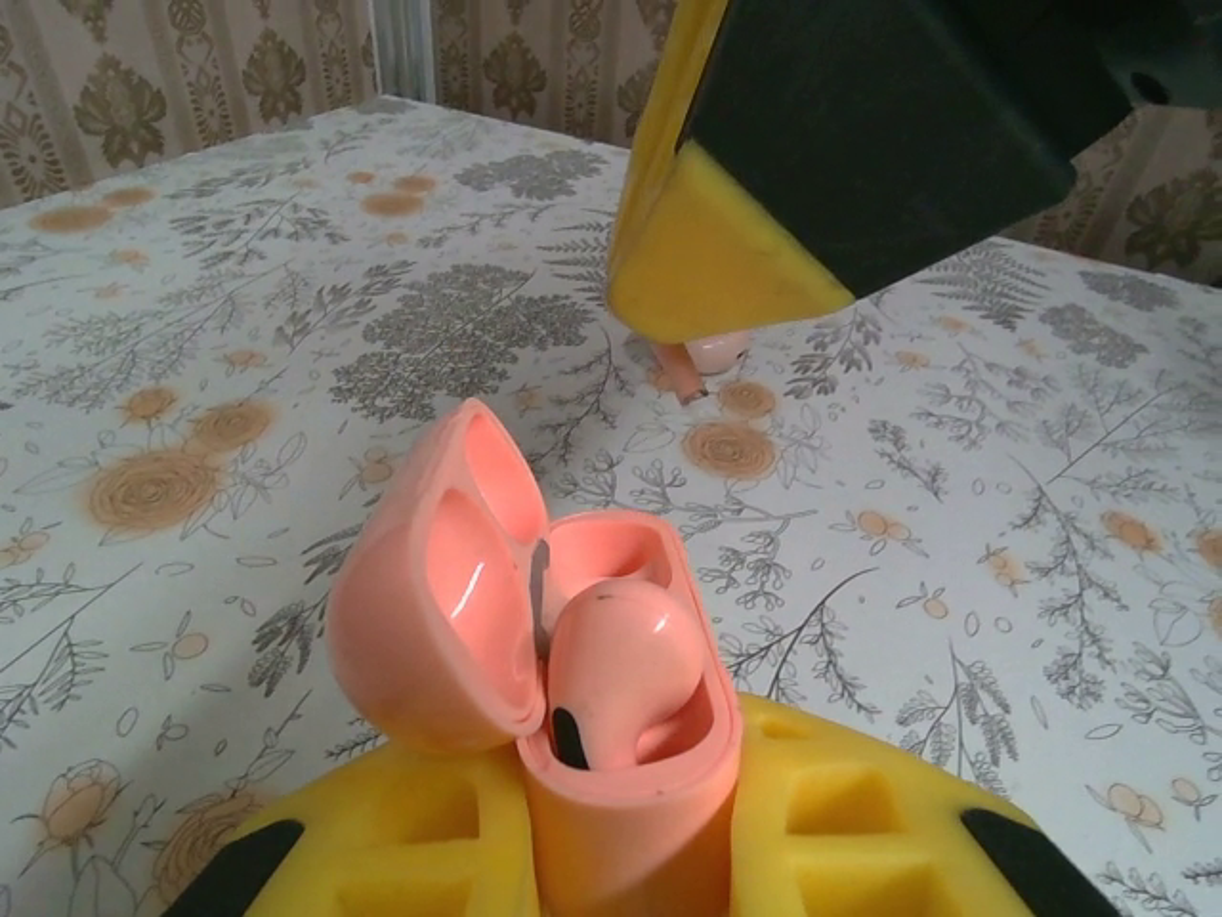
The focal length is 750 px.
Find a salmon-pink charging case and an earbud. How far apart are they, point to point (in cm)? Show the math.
Salmon-pink charging case: at (461, 574), depth ~ 7.1 cm
Earbud: at (625, 663), depth ~ 6.7 cm
Gap across the image ~ 1.7 cm
Depth gap = 7.1 - 6.7 = 0.4 cm
Straight-line distance = sqrt(gap across the image**2 + depth gap**2) = sqrt(1.7**2 + 0.4**2) = 1.7 cm
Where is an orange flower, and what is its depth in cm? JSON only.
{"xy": [214, 816], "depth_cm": 18.1}
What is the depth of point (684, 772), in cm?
6.4
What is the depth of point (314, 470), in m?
0.28
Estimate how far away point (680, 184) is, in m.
0.10
